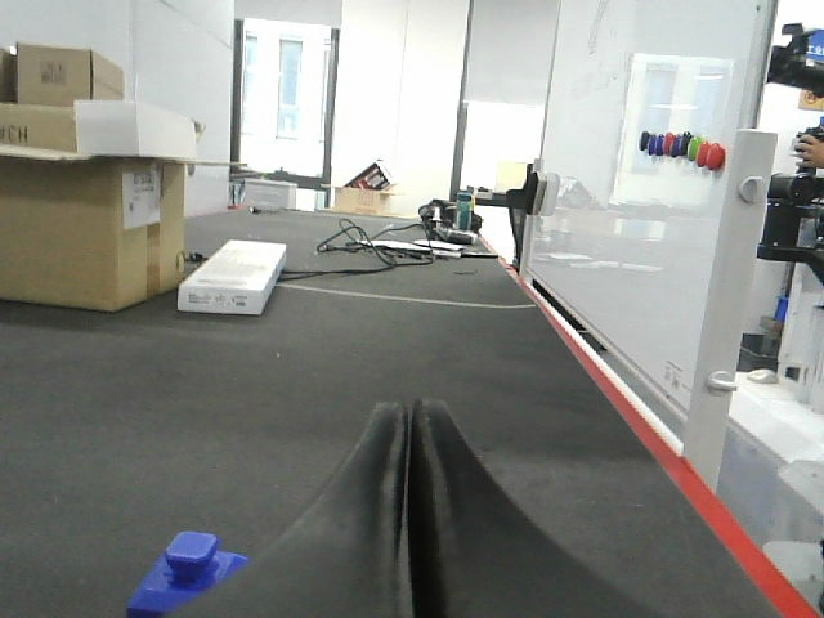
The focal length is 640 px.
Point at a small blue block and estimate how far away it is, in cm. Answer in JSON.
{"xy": [189, 567], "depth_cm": 30.2}
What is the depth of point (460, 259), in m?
2.01
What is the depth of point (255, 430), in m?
0.65
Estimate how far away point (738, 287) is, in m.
0.64
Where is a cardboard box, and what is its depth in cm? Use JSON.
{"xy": [56, 76], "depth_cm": 119.1}
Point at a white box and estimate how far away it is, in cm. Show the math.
Location: (236, 280)
Edge pixels: (190, 275), (275, 279)
Size in the image = √((275 - 190)² + (279 - 275)²) = 85 px
Actual size ≈ 15.0 cm
Distance = focal length × actual size / size in the image = 640 × 15.0 / 85 = 112.9 cm
